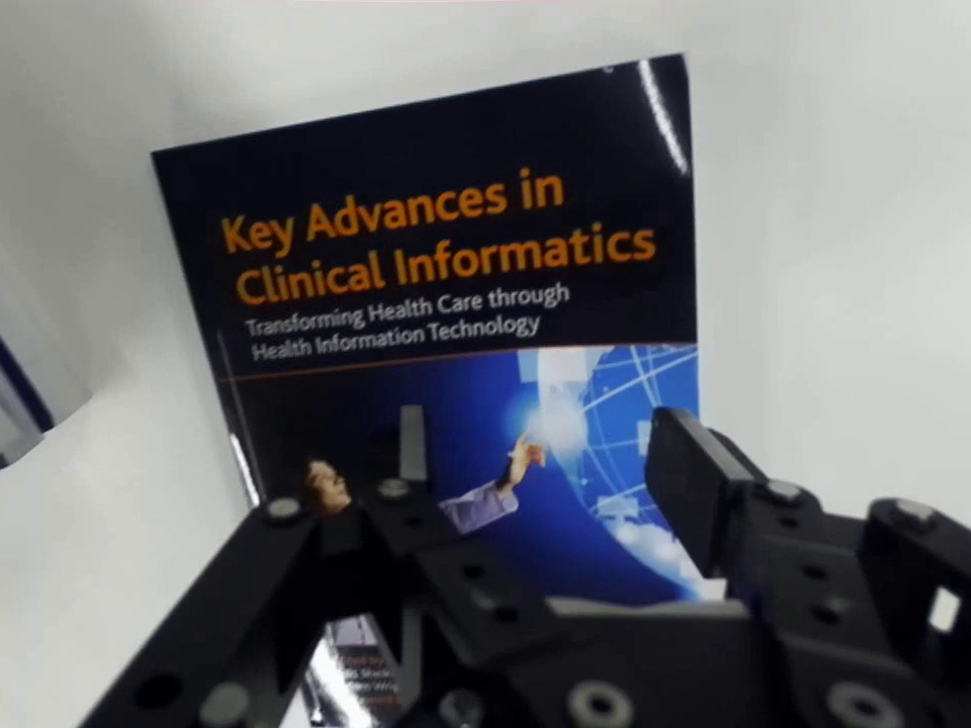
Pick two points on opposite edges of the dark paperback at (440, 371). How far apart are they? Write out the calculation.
True size ≈ 15.5 cm
Endpoints: (225, 412), (695, 324)
Size in the image = √((695 − 225)² + (412 − 324)²) = 478 px
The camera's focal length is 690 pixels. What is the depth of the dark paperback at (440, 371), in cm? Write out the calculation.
Depth = focal length × true size / size in the image = 690 × 15.5 / 478 = 22.4 cm
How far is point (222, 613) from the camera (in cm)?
9.3
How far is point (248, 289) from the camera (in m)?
0.222
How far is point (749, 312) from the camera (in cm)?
20.8
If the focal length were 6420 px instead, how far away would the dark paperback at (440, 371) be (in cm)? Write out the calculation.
Depth = focal length × true size / size in the image = 6420 × 15.5 / 478 = 208.2 cm
